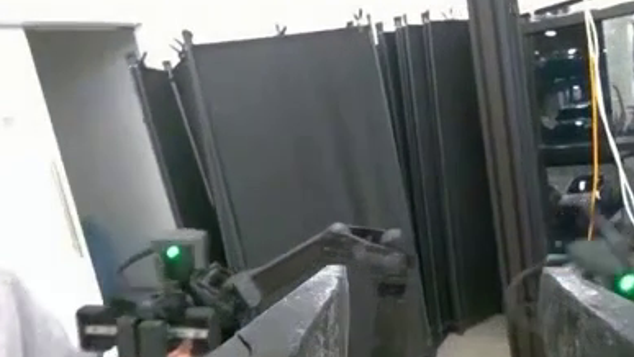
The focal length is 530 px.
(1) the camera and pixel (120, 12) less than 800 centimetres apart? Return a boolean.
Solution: true
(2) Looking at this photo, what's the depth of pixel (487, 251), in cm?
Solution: 289.8 centimetres
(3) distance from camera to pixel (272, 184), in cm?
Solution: 233.8 centimetres
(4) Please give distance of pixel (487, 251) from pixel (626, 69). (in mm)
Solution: 1499 millimetres
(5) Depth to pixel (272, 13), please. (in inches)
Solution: 95.0 inches
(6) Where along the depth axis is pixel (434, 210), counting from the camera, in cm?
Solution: 273.9 centimetres
